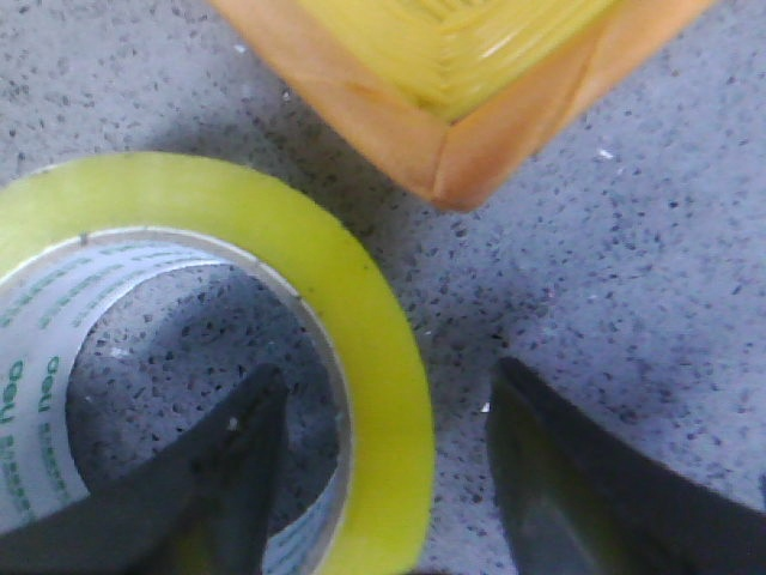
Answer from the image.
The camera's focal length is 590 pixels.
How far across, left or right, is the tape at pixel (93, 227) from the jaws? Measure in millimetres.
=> left by 54
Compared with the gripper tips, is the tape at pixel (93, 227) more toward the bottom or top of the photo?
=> top
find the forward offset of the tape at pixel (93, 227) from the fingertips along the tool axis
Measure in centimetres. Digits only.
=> 1.0
